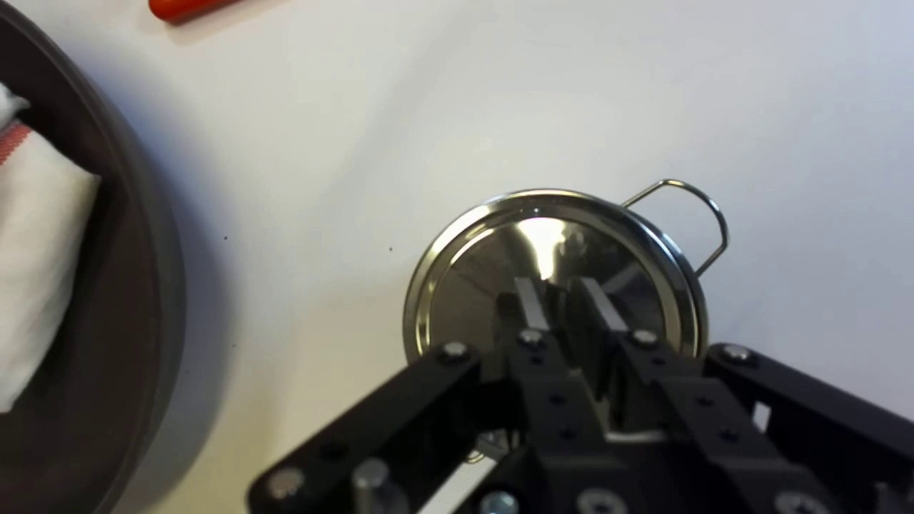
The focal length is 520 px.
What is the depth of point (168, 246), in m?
0.243
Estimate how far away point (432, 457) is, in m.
0.107
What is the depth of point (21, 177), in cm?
26.6
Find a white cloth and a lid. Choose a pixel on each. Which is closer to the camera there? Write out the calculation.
White cloth: at (48, 188), depth ≈ 26.7 cm
Lid: at (553, 234), depth ≈ 19.7 cm
Comparison: 19.7 < 26.7
Answer: lid
